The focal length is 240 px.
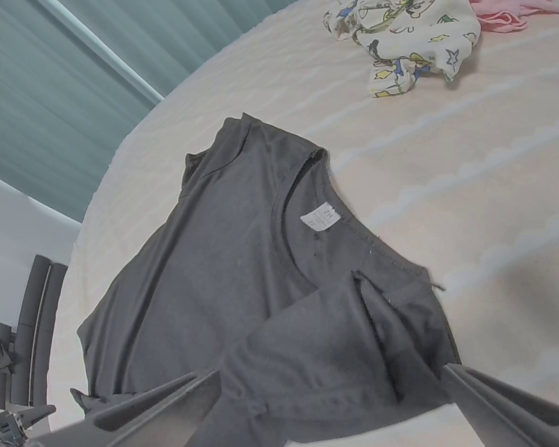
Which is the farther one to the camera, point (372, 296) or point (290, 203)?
point (290, 203)

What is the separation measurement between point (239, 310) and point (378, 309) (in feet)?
0.42

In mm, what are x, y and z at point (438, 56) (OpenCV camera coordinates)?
(145, -169, 184)

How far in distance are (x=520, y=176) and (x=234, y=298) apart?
274 millimetres

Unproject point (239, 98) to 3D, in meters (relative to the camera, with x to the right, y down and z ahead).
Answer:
(-0.090, -0.265, 0.501)

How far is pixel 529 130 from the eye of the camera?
5.53 inches

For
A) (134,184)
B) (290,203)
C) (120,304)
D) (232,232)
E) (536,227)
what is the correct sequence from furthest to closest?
1. (134,184)
2. (120,304)
3. (232,232)
4. (290,203)
5. (536,227)

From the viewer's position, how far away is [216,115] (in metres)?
0.53

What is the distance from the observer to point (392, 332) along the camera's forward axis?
137mm

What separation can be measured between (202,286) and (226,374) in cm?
11.3

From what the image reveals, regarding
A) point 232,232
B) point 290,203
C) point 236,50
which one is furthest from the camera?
point 236,50

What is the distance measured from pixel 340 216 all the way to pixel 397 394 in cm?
14.2

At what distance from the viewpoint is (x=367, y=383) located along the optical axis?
130mm

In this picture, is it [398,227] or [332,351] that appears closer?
[332,351]

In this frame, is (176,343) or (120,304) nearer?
(176,343)

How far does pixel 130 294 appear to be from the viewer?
370 millimetres

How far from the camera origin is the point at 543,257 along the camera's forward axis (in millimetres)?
101

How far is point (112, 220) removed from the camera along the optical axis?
659 millimetres

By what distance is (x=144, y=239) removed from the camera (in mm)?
443

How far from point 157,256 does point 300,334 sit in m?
0.27

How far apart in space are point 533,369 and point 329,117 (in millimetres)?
316

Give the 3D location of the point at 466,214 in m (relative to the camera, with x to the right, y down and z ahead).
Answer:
(0.136, -0.010, 0.148)

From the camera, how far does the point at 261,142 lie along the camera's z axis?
324 mm
